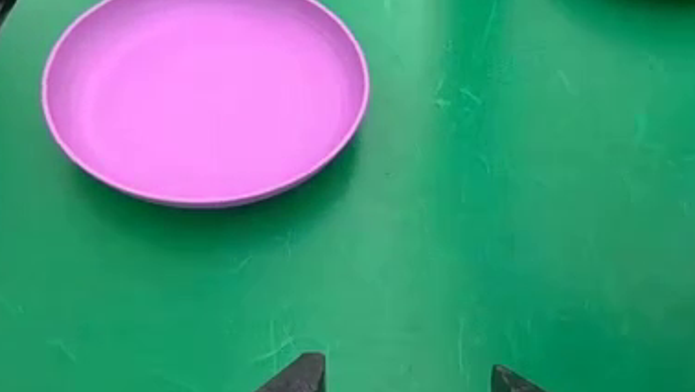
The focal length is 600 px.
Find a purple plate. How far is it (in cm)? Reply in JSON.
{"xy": [206, 76], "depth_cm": 38.0}
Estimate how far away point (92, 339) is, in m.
0.294
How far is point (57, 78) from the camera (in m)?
0.346
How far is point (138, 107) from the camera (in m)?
0.362
